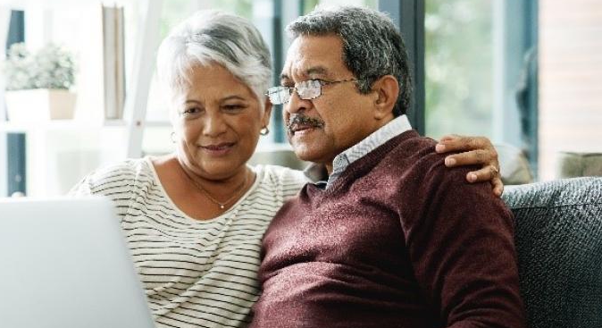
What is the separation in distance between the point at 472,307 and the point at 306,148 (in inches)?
19.5

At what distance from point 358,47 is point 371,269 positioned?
0.41 meters

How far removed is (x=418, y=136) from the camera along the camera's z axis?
178 cm

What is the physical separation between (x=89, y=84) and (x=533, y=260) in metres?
1.57

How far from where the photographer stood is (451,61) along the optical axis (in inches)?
204

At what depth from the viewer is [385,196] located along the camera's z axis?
1.63m

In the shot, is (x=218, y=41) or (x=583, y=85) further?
(x=583, y=85)

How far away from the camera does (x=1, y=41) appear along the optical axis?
3.11 meters

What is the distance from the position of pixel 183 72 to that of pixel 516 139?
3.16 meters

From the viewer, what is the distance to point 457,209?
1.53 meters

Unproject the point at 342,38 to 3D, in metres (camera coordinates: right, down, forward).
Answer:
(0.07, -0.22, 1.78)

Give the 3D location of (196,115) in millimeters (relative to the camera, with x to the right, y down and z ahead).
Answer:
(-211, -97, 1998)

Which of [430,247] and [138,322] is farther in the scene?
[430,247]

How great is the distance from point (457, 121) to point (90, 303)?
4040 millimetres

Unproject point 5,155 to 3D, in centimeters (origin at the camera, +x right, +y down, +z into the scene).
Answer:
(-107, -3, 360)

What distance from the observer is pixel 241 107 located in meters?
2.01

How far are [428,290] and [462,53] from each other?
3781 millimetres

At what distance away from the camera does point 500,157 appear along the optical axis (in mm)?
2165

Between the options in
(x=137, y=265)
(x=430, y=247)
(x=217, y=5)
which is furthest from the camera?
(x=217, y=5)

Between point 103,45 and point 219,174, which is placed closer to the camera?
point 219,174

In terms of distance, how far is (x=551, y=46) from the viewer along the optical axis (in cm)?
497

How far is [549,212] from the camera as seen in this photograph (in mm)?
1679

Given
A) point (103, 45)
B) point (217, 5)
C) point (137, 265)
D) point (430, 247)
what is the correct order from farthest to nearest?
point (217, 5) > point (103, 45) > point (137, 265) > point (430, 247)
